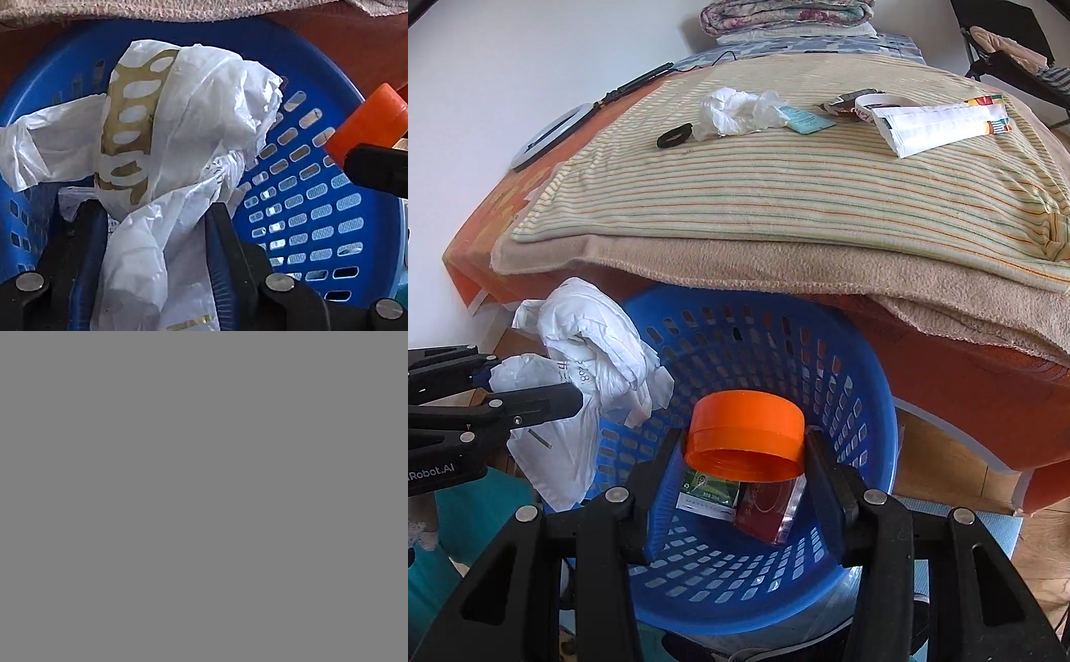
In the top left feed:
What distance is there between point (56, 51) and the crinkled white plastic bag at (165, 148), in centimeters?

Just about 10.5 centimeters.

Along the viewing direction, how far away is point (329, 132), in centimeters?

Its depth is about 26.7 centimeters.

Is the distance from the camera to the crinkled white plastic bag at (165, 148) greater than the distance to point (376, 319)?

yes

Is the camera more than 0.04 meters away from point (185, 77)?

yes

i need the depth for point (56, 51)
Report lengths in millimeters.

It's about 173 millimeters away.

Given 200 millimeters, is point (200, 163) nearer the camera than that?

yes

